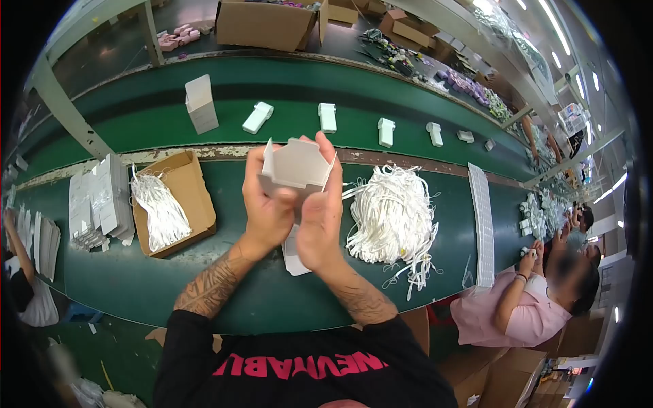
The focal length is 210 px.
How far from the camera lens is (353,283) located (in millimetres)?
282

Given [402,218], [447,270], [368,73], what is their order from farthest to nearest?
[368,73]
[447,270]
[402,218]

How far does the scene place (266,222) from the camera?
0.743 feet

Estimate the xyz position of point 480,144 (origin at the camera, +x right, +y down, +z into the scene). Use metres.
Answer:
(0.819, -0.331, 0.803)

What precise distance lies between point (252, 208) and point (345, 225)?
28.9 cm

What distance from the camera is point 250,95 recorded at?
1.867 feet

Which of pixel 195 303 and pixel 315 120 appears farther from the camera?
pixel 315 120

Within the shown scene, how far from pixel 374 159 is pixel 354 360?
1.575 ft

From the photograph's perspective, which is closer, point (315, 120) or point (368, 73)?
point (315, 120)

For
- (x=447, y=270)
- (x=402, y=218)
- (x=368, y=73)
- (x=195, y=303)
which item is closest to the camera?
(x=195, y=303)

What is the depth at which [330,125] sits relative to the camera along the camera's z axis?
533mm

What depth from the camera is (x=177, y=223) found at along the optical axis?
14.83 inches

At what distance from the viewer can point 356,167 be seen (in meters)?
0.53

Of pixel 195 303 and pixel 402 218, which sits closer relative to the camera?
pixel 195 303

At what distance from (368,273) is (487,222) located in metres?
0.55

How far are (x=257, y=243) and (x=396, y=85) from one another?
2.711 feet

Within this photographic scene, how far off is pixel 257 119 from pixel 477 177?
2.666 ft

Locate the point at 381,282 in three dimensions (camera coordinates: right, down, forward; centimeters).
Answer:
(14.6, 17.7, 47.0)

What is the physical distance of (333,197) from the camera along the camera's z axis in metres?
0.22

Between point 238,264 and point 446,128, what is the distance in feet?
2.92

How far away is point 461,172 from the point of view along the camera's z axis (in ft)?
2.15

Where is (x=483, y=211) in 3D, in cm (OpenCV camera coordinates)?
(61.3, 1.0, 61.5)

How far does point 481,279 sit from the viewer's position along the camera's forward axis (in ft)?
1.76
